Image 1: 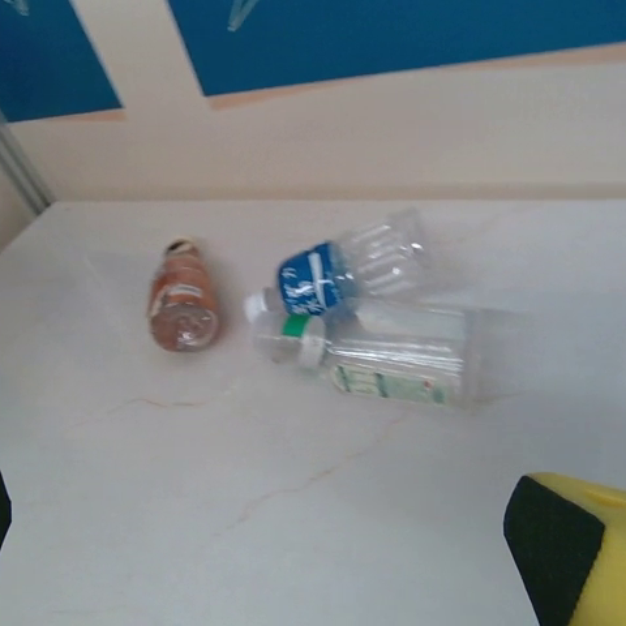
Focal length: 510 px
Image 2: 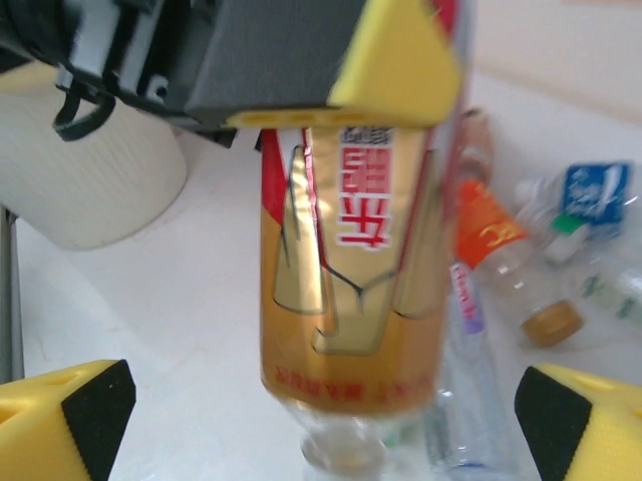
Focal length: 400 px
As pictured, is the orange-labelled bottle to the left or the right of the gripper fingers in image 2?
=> right
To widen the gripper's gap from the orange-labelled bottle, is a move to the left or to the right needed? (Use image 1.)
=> right
